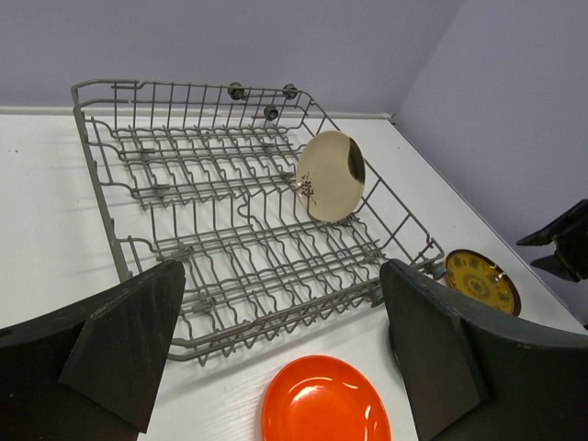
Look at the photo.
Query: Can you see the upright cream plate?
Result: Yep.
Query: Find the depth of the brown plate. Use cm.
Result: ~65.6 cm.
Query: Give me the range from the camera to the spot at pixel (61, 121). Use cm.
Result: ~57.7 cm.
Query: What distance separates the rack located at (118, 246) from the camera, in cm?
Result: ~37.2 cm.
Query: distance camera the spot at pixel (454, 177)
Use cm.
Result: ~91.3 cm.
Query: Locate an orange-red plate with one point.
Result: (324, 403)
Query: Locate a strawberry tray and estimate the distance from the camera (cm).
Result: No strawberry tray in view.
